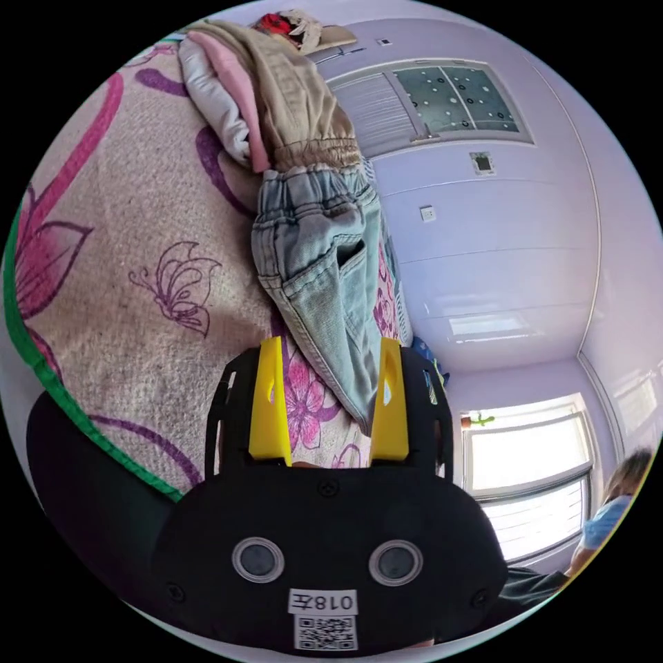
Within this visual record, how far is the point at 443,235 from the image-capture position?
121.7cm

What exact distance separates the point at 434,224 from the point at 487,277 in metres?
0.618

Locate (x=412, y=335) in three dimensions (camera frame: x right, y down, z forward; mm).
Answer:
(735, -6, 1753)

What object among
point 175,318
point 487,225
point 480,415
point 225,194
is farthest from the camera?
point 480,415

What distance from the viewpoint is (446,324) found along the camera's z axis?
1.617 meters

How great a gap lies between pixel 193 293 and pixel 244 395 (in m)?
0.083

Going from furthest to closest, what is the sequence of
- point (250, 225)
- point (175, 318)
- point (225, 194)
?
point (250, 225), point (225, 194), point (175, 318)

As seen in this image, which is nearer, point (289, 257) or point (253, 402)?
point (253, 402)

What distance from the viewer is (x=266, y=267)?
0.144 m

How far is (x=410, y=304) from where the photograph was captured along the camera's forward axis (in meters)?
1.630

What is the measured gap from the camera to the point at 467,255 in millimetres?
1223

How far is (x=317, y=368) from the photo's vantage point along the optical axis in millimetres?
222

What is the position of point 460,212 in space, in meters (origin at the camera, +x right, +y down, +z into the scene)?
(0.922, -0.904, 1.068)

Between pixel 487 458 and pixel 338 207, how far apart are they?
199.0 centimetres

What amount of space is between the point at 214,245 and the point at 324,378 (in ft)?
0.604

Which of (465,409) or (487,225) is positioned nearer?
(487,225)

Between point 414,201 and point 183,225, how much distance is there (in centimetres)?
155.3

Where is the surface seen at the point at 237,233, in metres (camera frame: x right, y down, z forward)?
(-0.083, -0.086, 0.139)

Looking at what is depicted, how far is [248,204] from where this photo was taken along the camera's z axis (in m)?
0.145

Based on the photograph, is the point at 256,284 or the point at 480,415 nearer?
the point at 256,284

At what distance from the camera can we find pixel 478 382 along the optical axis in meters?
1.658

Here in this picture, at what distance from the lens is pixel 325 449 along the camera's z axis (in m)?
0.255

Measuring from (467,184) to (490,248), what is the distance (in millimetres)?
516
